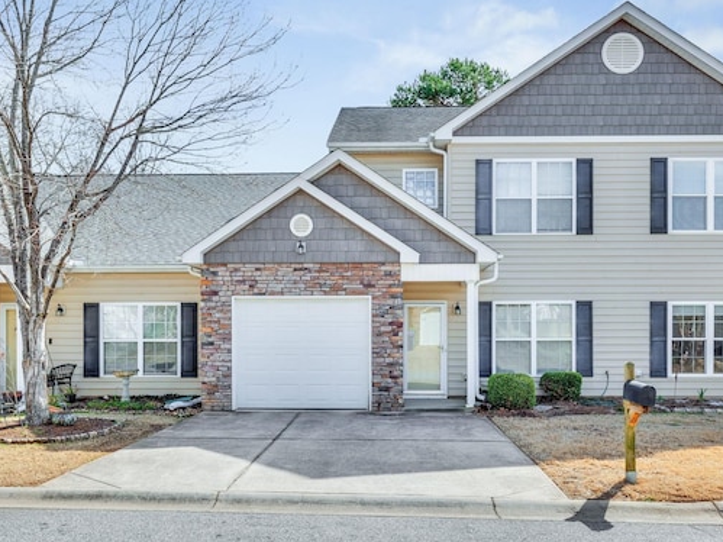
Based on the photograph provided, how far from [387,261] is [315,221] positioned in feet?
5.24

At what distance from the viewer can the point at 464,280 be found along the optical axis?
42.3 ft

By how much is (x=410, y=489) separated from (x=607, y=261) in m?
8.87

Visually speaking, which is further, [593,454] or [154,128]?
[154,128]

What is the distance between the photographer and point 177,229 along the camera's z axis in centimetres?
1595

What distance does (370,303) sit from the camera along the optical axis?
1275 centimetres

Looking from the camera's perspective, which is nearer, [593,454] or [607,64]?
[593,454]

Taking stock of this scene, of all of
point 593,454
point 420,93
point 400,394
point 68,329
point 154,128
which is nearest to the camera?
point 593,454

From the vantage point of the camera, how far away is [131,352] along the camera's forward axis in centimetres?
1482

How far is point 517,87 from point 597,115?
1.82 metres

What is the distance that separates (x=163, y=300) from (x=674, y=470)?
10.8m

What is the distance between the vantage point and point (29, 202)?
1035 cm

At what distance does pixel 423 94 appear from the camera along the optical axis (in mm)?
37147

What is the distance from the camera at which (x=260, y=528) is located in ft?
20.5

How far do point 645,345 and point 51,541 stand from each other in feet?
40.1

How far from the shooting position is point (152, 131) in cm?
1046

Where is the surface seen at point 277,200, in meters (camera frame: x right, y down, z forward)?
(-1.61, -1.35, 12.66)

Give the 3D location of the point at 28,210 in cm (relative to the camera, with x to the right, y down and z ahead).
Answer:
(-516, -93, 1027)

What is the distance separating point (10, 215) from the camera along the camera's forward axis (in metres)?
10.6

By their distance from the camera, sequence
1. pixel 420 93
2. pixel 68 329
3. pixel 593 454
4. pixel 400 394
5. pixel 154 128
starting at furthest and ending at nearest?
pixel 420 93, pixel 68 329, pixel 400 394, pixel 154 128, pixel 593 454

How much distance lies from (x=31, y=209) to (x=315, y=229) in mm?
4870

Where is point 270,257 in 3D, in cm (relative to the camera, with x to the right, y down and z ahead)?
(-176, -27, 1276)
